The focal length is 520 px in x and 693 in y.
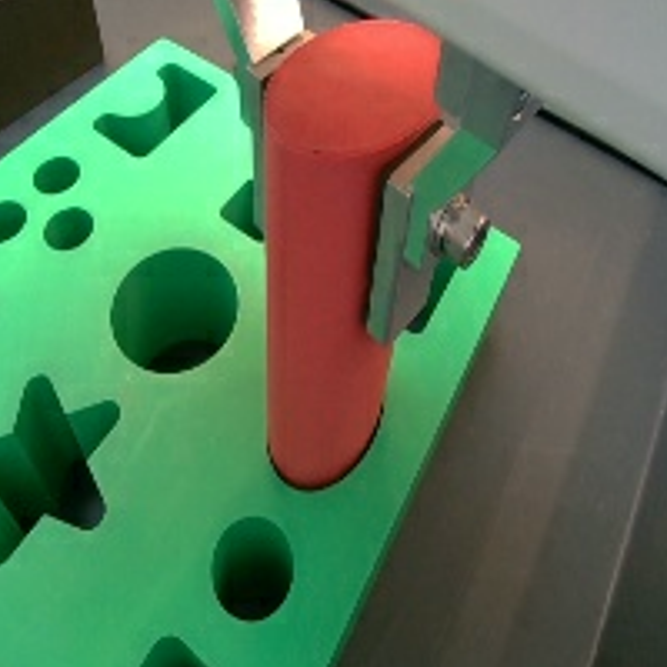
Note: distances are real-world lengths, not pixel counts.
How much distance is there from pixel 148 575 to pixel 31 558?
0.04 meters

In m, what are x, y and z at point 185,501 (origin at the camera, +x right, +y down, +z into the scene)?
(-0.051, 0.044, 0.176)

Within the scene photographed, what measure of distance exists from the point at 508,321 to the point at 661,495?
0.10 metres

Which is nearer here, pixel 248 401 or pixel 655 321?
pixel 248 401

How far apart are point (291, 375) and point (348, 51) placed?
6.7 centimetres

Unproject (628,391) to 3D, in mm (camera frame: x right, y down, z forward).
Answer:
(156, 23, 283)

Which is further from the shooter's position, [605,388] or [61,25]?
[61,25]

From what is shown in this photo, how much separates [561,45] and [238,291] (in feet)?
0.56

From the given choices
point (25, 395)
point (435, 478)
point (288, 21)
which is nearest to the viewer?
point (288, 21)

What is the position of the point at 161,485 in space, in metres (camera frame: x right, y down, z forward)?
(-0.060, 0.040, 0.179)

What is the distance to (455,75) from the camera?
0.320 ft

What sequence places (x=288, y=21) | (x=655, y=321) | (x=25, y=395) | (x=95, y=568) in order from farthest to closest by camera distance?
(x=655, y=321) > (x=25, y=395) > (x=95, y=568) > (x=288, y=21)

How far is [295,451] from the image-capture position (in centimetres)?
17.1

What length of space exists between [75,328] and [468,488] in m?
0.18

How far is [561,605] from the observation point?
0.22m

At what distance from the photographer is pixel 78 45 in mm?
371

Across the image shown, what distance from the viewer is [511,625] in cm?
21.8

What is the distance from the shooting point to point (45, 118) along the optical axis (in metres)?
0.35

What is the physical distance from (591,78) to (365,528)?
133mm

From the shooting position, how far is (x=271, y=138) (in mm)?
117

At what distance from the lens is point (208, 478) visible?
0.18 meters

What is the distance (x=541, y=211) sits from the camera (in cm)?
34.8

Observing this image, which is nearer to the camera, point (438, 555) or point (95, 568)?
point (95, 568)
